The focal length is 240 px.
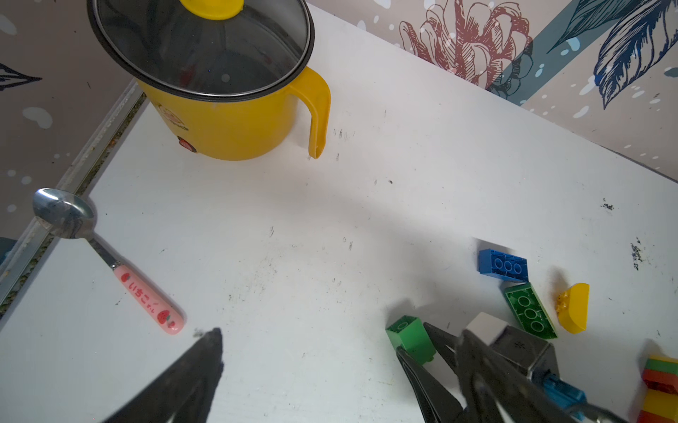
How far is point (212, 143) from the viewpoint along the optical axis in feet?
0.804

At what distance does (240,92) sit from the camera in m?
0.187

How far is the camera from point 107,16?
0.569 feet

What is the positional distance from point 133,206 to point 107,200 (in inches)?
0.96

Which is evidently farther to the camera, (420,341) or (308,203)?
(308,203)

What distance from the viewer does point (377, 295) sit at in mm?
292

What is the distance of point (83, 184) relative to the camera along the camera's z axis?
256 millimetres

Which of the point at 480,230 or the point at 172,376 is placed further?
the point at 480,230

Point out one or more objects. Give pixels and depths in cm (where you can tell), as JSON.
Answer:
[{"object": "glass lid", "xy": [225, 60]}, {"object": "pink-handled spoon", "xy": [147, 296], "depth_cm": 22.4}]

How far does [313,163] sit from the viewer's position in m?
0.322

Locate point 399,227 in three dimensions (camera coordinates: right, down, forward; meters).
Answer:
(0.085, 0.027, 0.327)

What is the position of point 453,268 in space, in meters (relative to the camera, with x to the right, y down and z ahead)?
(0.162, 0.080, 0.332)

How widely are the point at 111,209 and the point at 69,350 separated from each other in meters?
0.122

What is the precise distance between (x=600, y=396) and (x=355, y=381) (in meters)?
0.365

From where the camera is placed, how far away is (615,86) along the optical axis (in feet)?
1.448

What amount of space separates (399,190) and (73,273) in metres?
0.369

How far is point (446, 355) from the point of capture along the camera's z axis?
0.260 m

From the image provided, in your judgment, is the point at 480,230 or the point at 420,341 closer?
the point at 420,341
